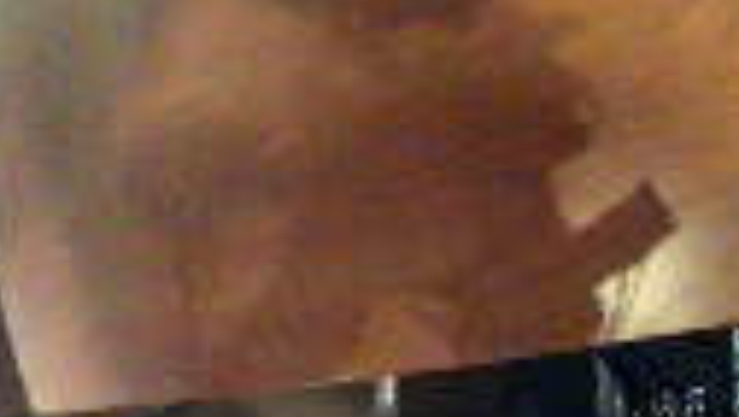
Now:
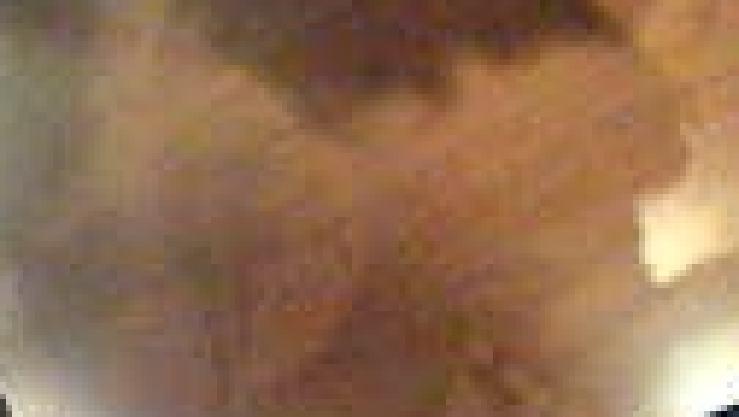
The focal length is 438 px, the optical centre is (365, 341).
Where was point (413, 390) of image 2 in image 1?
[432, 266]
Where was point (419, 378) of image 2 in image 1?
[440, 256]
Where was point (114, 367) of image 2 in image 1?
[130, 210]
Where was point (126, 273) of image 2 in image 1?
[174, 119]
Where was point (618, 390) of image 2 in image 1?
[606, 298]
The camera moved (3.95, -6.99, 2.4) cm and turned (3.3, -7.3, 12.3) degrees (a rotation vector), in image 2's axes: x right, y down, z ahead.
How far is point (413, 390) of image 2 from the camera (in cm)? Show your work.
Match in image 1: (432, 266)
Lens distortion: small
With the camera's turn undone = (432, 266) rotated by (-3.3, 7.3, -12.3) degrees = (474, 271)
Shift in y = 271 - 390 = -119 px
Pixels from centre = 271 - 341 = -70 px
Depth = (focal length * move down - pixels from centre * move ahead) / shift = (438 * (-6.99) - (-70) * 2.4) / (-119) = (-3061.62 - (-168)) / (-119) = -2893.62 / (-119) = 24.3 cm
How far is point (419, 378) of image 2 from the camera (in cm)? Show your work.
Match in image 1: (440, 256)
Lens distortion: small
With the camera's turn undone = (440, 256) rotated by (-3.3, 7.3, -12.3) degrees = (480, 260)
Shift in y = 260 - 378 = -118 px
Pixels from centre = 260 - 341 = -81 px
Depth = (focal length * move down - pixels from centre * move ahead) / shift = (438 * (-6.99) - (-81) * 2.4) / (-118) = (-3061.62 - (-194.4)) / (-118) = -2867.22 / (-118) = 24.3 cm
